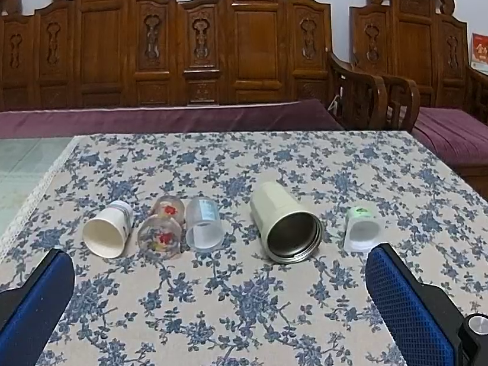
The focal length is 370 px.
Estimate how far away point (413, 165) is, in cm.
81.9
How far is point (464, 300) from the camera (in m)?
0.419
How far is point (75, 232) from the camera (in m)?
0.590
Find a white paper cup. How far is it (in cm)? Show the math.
Position in the image: (108, 230)
Edges: (89, 220), (128, 235)
Span in the image = sqrt((128 - 89)**2 + (235 - 220)**2) = 42 px
Real span ~ 6.4 cm
Depth = focal length * real span / span in the image = 370 * 6.4 / 42 = 56.4 cm
